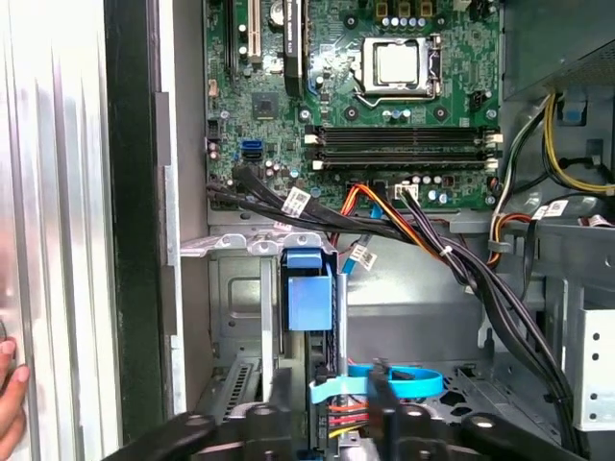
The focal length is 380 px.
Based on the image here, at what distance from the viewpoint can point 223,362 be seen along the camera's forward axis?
1.111 feet

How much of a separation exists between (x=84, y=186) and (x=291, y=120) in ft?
0.64

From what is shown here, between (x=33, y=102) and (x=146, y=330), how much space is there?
0.28 meters

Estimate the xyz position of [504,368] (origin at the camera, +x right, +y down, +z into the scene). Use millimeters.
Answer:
(169, 114, 322)

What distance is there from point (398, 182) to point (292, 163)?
0.292 ft

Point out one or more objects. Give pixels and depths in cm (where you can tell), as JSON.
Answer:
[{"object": "motherboard", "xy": [356, 97], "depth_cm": 31.6}, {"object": "cables", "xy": [384, 225]}, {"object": "disk", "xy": [310, 297], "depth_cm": 18.4}, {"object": "drive cage", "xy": [240, 317], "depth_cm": 34.0}]

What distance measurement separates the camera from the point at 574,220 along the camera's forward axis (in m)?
0.26

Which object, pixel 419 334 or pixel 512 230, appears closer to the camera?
pixel 512 230

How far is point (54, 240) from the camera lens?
338 millimetres

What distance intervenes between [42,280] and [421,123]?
36.2cm

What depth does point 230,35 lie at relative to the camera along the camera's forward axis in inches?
11.90

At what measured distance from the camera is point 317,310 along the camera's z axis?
18.4 centimetres

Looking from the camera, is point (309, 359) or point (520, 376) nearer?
point (309, 359)

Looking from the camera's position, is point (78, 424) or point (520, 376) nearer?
point (520, 376)

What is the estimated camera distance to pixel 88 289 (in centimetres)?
34.2

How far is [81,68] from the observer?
328mm

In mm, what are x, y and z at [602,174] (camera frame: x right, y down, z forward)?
(260, -53, 332)

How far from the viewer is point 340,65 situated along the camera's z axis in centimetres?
31.5
